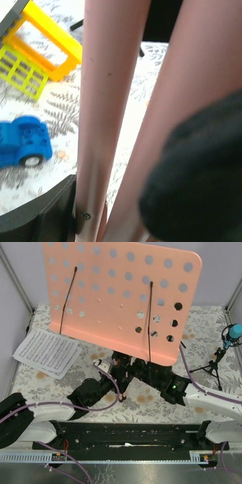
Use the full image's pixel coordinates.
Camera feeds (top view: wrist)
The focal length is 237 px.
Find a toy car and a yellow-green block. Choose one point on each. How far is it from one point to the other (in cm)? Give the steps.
Toy car: pixel (3, 144), depth ≈ 24.4 cm
Yellow-green block: pixel (16, 70), depth ≈ 32.2 cm
Difference across the image ≈ 10.1 cm
Depth difference = 32.2 − 24.4 = 7.8 cm
Distance = √(difference across the image² + depth difference²) = √(10.1² + 7.8²) = 12.8 cm
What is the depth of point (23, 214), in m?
0.079
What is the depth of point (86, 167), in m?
0.085
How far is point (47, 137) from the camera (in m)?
0.274
